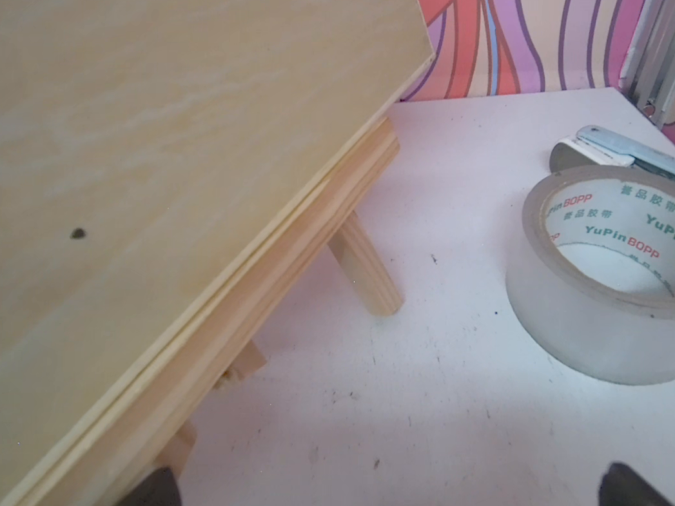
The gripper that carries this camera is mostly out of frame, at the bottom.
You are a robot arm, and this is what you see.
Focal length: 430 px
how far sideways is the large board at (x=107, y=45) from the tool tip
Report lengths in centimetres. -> left by 6.8 centimetres
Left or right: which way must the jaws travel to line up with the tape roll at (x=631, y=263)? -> right
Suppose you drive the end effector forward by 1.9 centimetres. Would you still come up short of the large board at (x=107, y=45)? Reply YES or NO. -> YES
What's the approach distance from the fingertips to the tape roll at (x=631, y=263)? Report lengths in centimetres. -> approximately 15.5 centimetres
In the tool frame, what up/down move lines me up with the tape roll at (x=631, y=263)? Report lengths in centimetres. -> down by 3.2 centimetres
